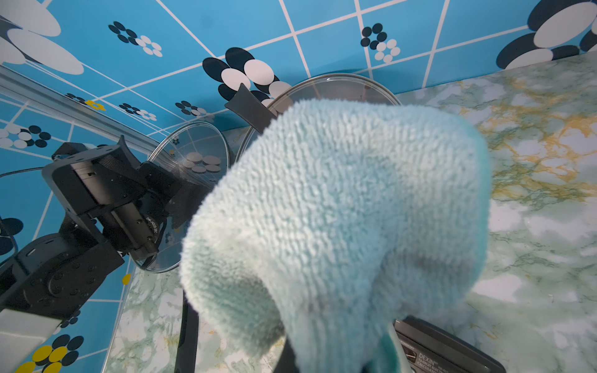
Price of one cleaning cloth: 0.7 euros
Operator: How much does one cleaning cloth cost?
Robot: One cleaning cloth costs 0.7 euros.
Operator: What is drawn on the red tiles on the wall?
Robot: The tiles are blue, with flower shapes
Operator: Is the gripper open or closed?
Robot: The cloth hides the gripper's tips, so I can't tell whether it is open or closed.
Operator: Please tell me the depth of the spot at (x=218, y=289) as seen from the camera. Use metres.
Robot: 0.070 m
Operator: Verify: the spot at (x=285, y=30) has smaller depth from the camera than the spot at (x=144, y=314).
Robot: yes
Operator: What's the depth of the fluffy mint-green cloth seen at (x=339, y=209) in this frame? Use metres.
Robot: 0.056 m
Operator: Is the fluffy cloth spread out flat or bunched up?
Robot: Bunched up and draped
